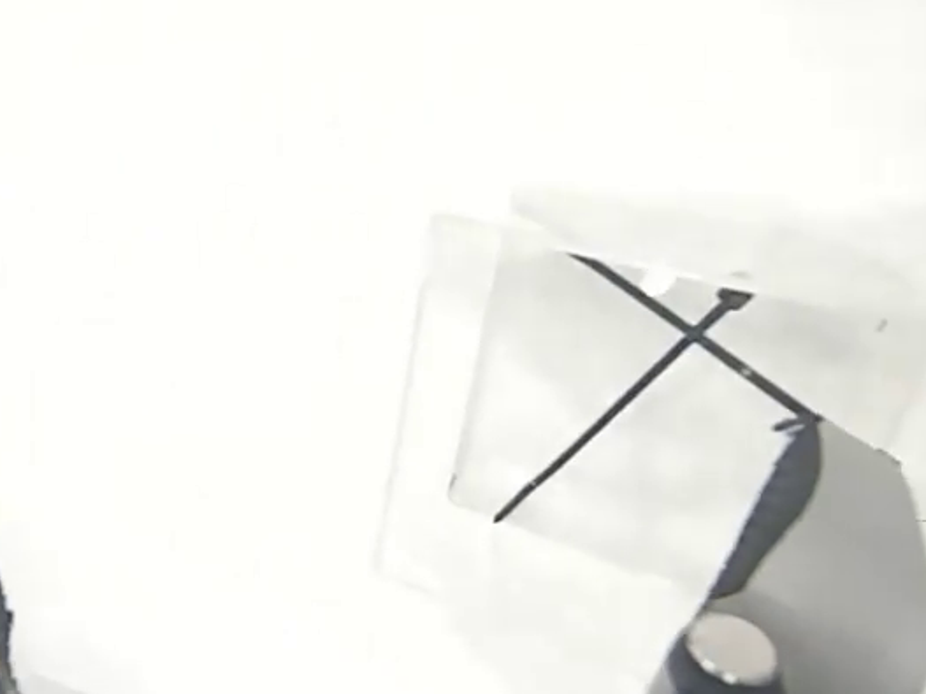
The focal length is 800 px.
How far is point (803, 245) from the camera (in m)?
0.163
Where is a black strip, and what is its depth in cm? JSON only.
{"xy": [733, 297], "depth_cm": 17.3}
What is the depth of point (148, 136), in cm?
24.0
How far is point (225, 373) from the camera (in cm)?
25.7
